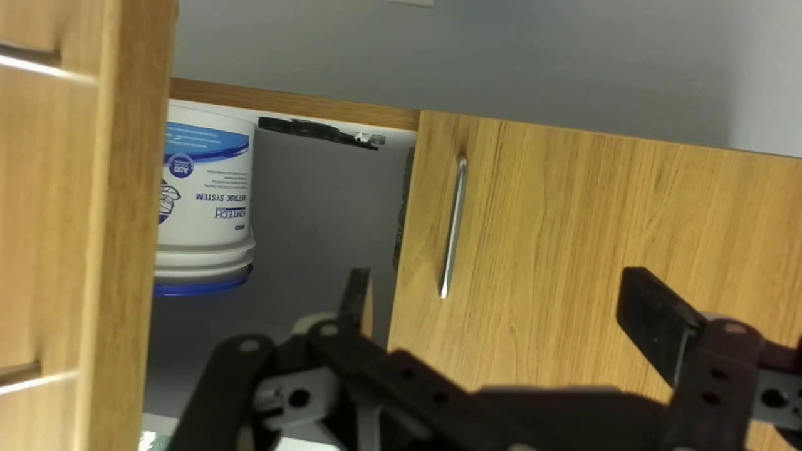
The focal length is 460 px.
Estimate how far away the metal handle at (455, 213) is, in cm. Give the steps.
Physical size ≈ 10.5 cm
Opposite edges: (444, 298), (464, 155)
Size in the image = sqrt((464 - 444)^2 + (298 - 155)^2) = 144 px
Distance = focal length * physical size / size in the image = 460 * 10.5 / 144 = 33.5 cm
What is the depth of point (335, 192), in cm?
66.2
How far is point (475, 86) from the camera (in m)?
0.694
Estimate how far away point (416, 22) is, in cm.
69.9
